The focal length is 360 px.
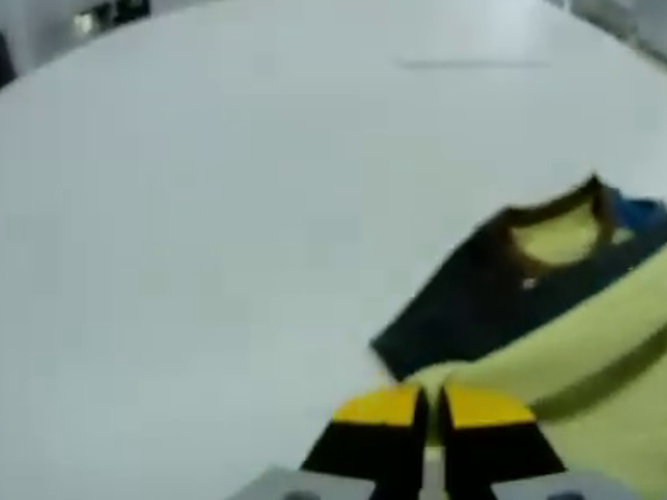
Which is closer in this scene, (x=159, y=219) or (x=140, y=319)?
(x=140, y=319)

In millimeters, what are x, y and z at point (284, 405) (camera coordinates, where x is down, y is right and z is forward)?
(86, -31, 191)

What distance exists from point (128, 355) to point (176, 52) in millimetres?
527

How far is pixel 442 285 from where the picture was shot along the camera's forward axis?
219 millimetres

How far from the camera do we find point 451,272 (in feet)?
0.730

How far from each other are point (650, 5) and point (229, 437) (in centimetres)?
512.8

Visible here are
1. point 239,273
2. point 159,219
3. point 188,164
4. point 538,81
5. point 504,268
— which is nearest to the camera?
point 504,268

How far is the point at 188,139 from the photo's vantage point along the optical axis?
0.351m

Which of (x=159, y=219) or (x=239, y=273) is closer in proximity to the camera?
(x=239, y=273)

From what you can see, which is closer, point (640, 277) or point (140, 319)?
point (640, 277)

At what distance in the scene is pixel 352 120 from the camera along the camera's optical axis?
0.355 meters

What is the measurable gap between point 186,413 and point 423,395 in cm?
15.0

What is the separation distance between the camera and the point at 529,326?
200 millimetres

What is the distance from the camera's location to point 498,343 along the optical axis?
0.639 ft

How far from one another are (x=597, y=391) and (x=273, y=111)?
378mm

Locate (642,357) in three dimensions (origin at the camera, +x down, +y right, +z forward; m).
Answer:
(0.062, 0.159, 0.136)

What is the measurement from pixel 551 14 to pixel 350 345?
1040 mm

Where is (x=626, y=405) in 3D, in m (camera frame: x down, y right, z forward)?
(0.084, 0.142, 0.127)

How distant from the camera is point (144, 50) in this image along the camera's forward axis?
55.9cm

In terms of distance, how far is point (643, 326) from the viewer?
0.396ft

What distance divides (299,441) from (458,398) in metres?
0.113

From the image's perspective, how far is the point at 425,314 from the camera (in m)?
0.210

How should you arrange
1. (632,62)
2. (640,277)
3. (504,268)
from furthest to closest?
(632,62), (504,268), (640,277)
